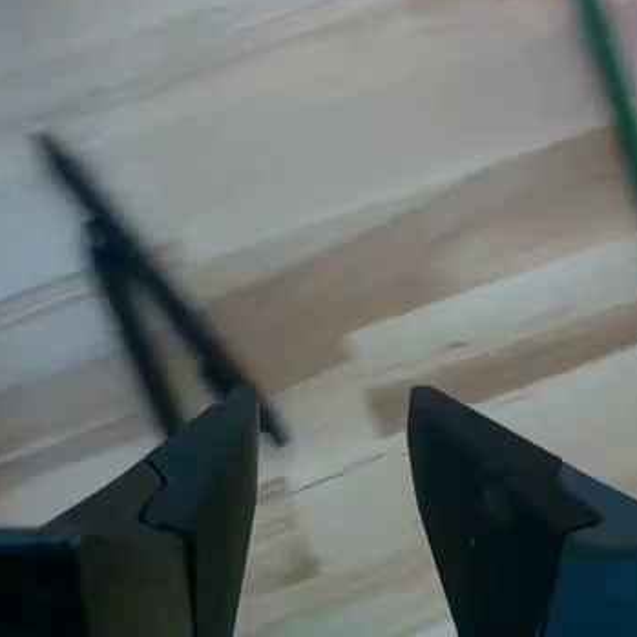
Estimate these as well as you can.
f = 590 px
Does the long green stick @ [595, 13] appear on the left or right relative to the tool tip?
right
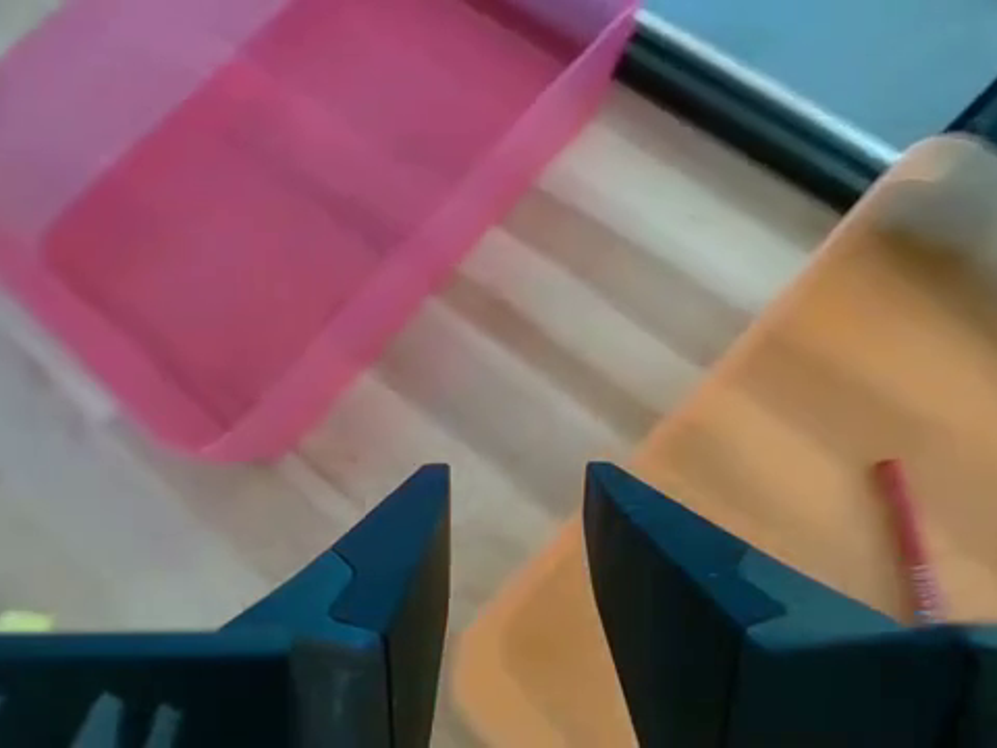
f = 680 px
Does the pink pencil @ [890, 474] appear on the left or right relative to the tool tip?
right
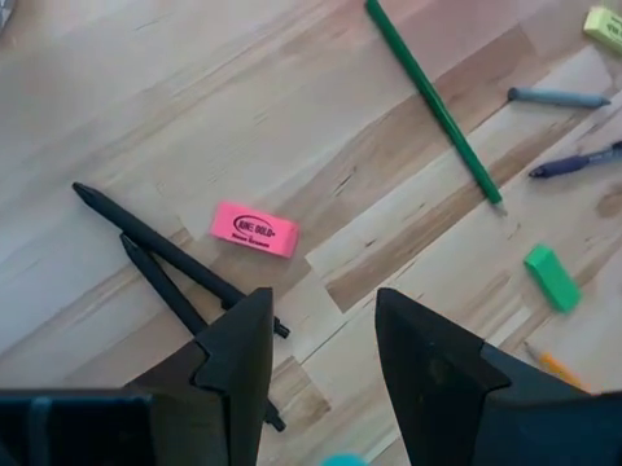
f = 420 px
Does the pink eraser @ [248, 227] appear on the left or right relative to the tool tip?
left
